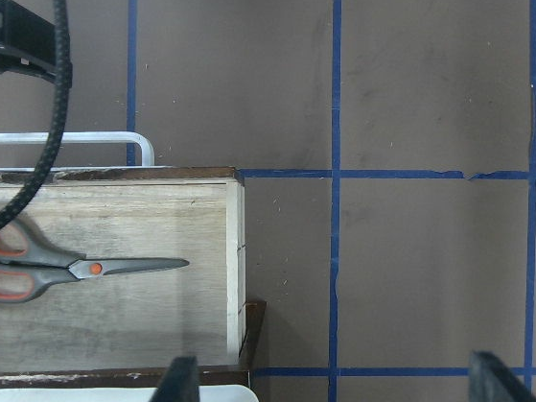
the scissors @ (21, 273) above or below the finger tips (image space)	above
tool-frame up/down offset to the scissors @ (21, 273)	down by 3.2 centimetres
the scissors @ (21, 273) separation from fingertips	36.1 centimetres
